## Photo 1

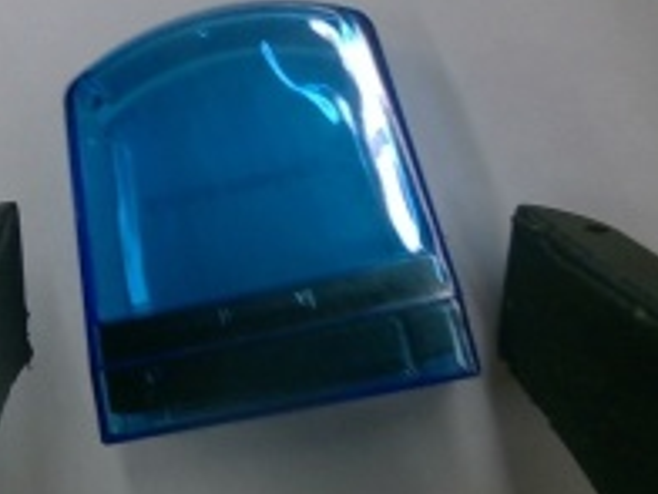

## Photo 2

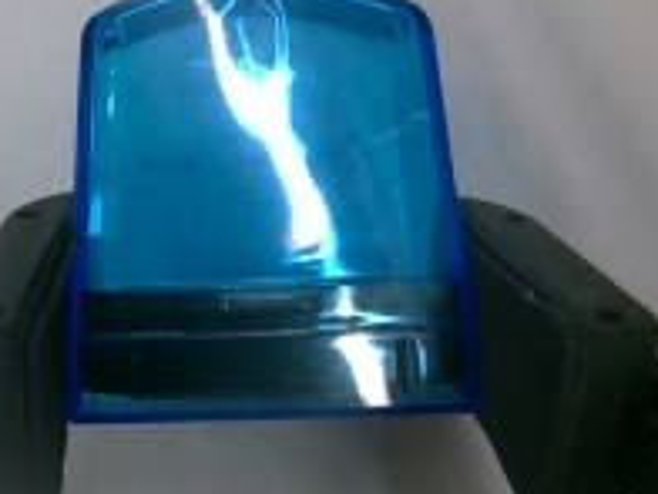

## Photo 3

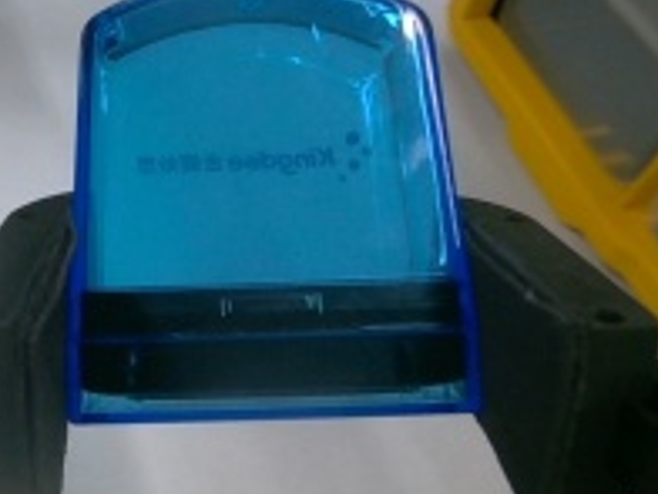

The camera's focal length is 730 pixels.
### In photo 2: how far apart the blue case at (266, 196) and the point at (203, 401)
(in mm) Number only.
23

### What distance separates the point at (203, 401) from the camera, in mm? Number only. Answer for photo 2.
78

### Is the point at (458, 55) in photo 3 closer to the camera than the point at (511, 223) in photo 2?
No.

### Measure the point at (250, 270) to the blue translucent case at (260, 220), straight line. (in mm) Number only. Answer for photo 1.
7

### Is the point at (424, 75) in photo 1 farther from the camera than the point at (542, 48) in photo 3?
No.

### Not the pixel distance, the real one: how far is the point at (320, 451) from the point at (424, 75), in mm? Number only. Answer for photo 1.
63

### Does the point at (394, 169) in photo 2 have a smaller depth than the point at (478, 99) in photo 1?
Yes.

